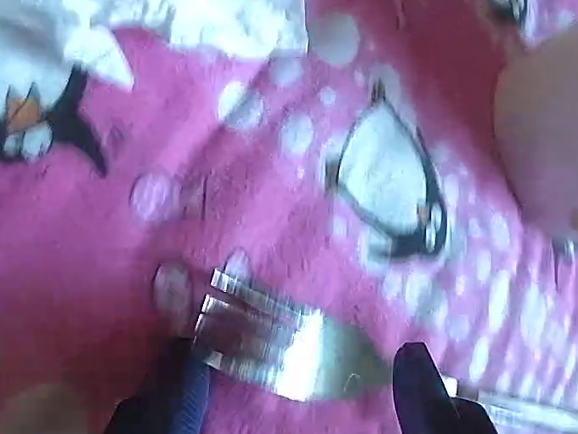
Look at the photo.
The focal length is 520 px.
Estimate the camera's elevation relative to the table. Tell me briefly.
It's 0.113 meters up.

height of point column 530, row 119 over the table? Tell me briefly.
It's 0.017 meters up.

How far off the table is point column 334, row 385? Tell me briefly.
It's 0.000 meters up.

